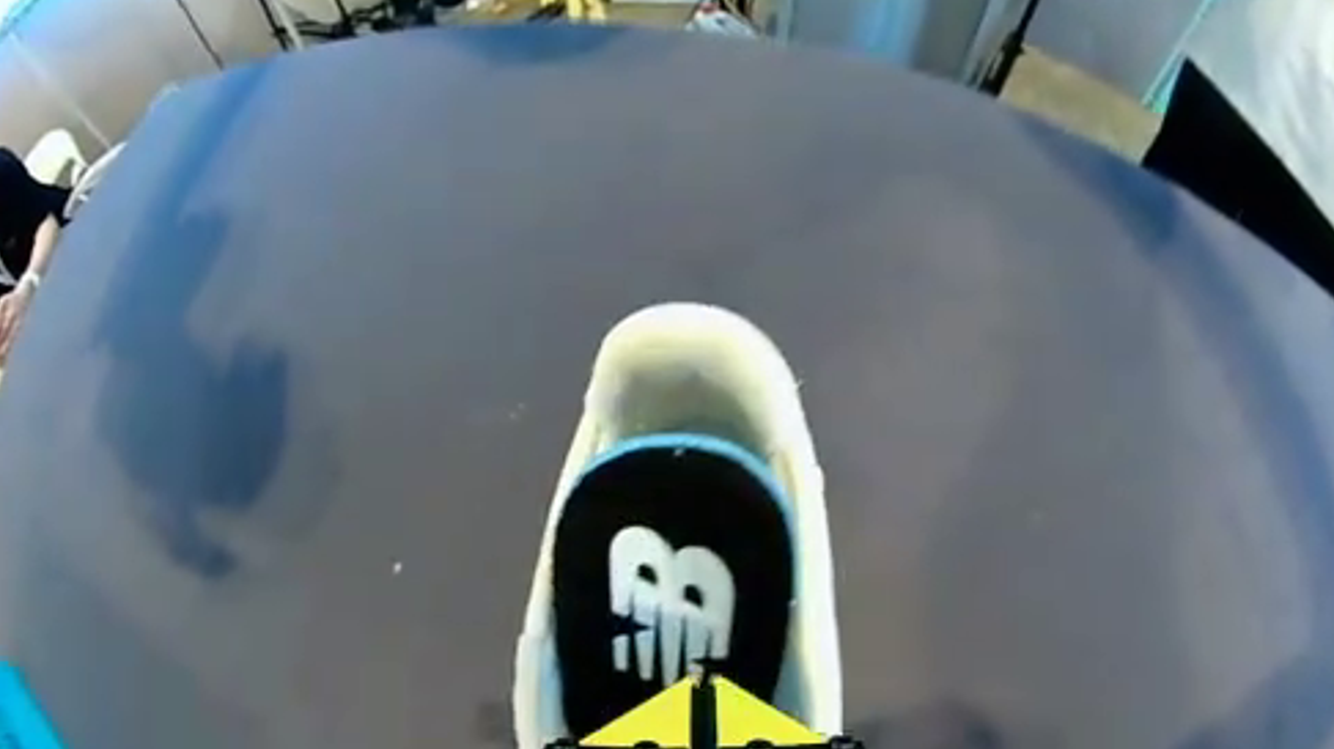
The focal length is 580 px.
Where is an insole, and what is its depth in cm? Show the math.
Position in the image: (671, 544)
Endpoints: (553, 594), (793, 560)
Apparent size = sqrt((793 - 553)^2 + (594 - 560)^2) = 242 px
Actual size ≈ 5.3 cm
Depth = focal length * actual size / apparent size = 580 * 5.3 / 242 = 12.7 cm
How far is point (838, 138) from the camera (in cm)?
29.8
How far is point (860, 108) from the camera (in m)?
0.308
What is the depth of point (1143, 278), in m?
0.274
